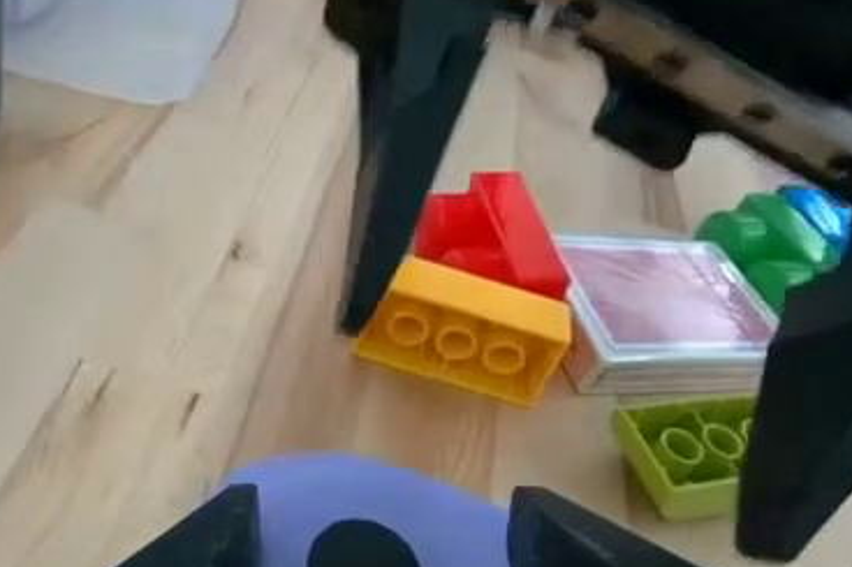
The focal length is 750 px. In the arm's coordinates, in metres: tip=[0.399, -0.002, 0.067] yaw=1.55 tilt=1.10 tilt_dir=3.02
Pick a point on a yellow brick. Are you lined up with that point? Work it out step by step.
Yellow brick: pixel (464, 329)
Going straight down, the gripper lands at: (388, 536)
Offset right in the picture ≈ 0.046 m
Offset up in the picture ≈ 0.114 m
Picture right, in the arm's axes = (cos(yaw), sin(yaw)) = (cos(1.55), sin(1.55)) = (0.021, 1.000)
Picture up, in the arm's axes = (-sin(yaw), cos(yaw)) = (-1.000, 0.021)
Move = offset right × picture right + offset up × picture up = 0.046 × (0.021, 1.000) + 0.114 × (-1.000, 0.021) = (-0.113, 0.048) m
Goal = tip + move = (0.399, -0.002) + (-0.113, 0.048) = (0.286, 0.046) m
Distance to move = √((-0.113)² + 0.048²) = 0.123 m
Lined up (within 0.02 m)? 0.123 ≥ 0.02, so no
